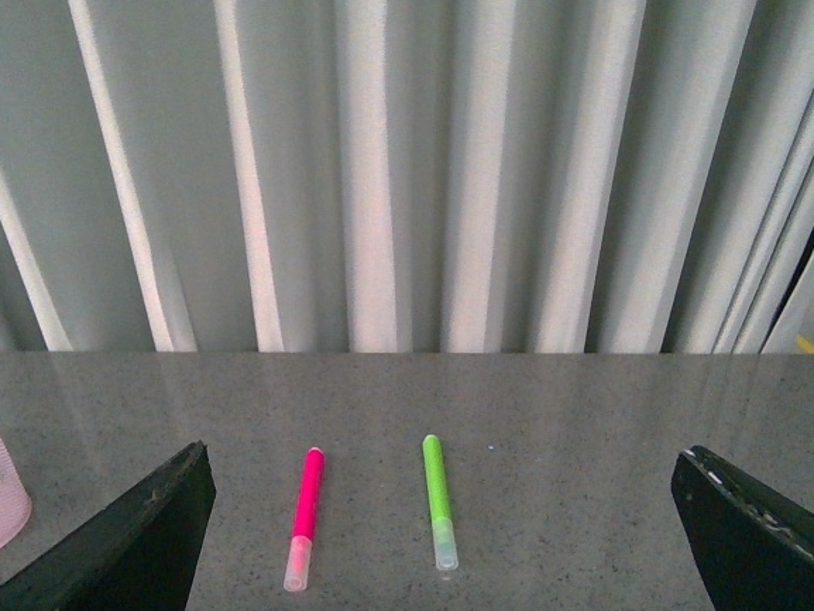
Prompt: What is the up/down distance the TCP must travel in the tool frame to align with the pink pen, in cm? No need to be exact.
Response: 26 down

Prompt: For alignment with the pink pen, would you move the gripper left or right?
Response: left

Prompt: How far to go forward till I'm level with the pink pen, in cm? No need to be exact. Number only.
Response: 23

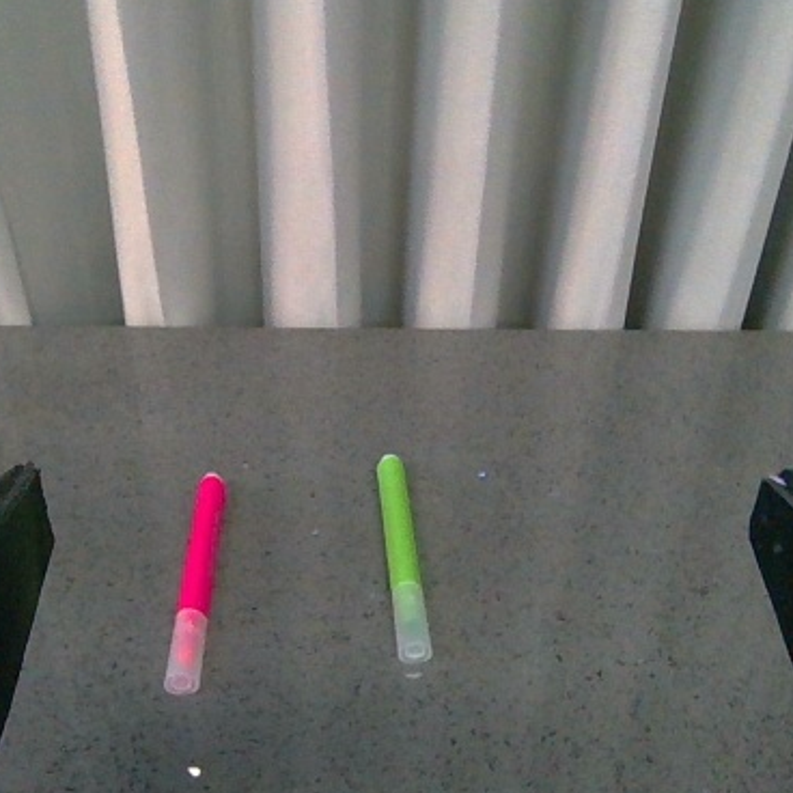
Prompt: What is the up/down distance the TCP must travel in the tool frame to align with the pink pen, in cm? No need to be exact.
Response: 26 down

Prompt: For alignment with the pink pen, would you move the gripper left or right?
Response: left

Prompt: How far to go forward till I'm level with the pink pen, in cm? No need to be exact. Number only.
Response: 24

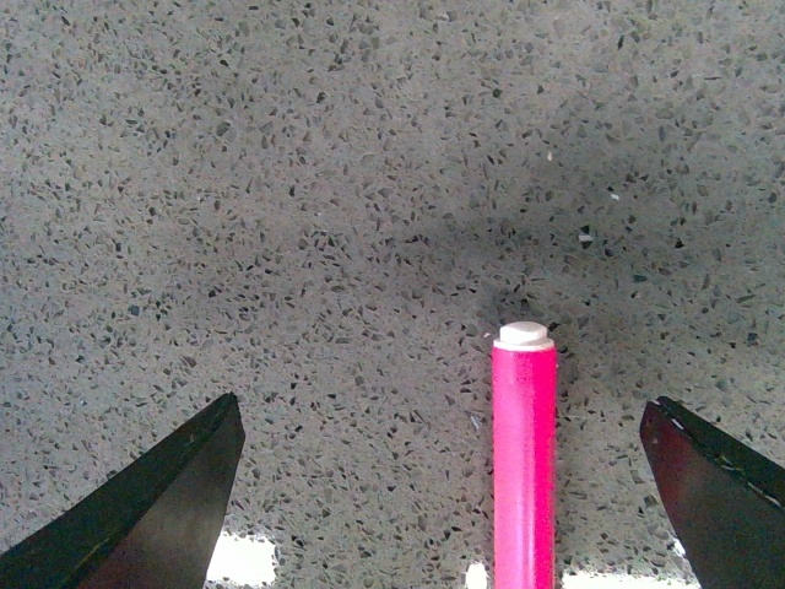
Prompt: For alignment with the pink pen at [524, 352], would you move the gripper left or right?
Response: right

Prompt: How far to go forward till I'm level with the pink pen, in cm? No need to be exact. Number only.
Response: 2

